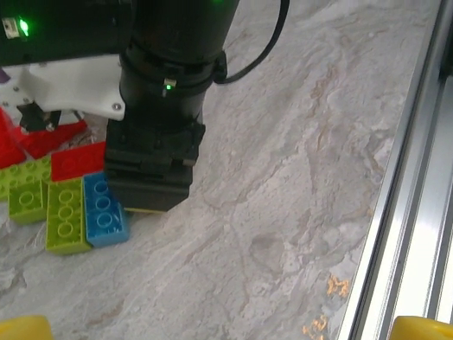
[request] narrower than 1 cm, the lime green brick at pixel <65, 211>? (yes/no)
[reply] No.
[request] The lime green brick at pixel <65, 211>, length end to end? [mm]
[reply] About 67 mm, I think.
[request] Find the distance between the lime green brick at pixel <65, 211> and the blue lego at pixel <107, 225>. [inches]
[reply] It comes to 2 in.
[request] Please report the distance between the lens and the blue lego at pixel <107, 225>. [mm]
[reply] 285 mm from the camera.
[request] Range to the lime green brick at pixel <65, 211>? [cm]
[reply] Roughly 30 cm from the viewpoint.
